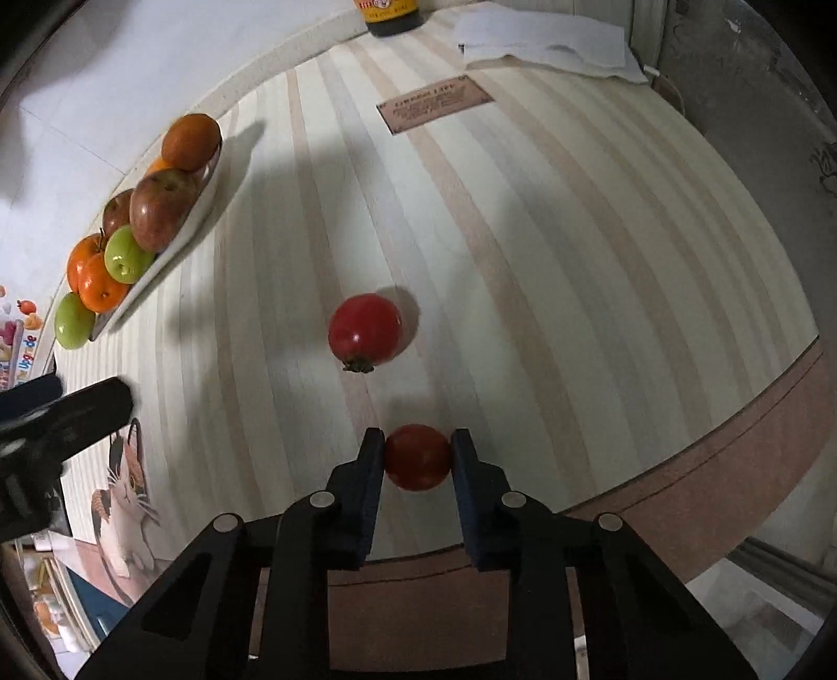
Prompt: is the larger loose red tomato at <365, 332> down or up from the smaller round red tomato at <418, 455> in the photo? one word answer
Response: up

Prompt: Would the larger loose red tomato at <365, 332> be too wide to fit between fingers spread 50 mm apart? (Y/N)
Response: N

